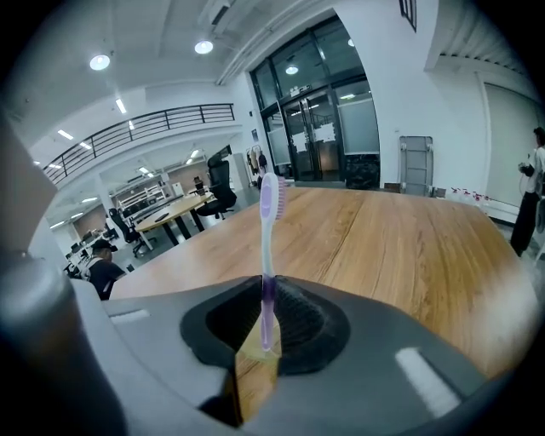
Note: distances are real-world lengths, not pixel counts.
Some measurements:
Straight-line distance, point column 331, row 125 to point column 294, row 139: 1.16 meters.
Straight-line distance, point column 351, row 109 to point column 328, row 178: 1.75 meters.
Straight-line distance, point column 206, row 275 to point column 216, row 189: 1.57 meters.
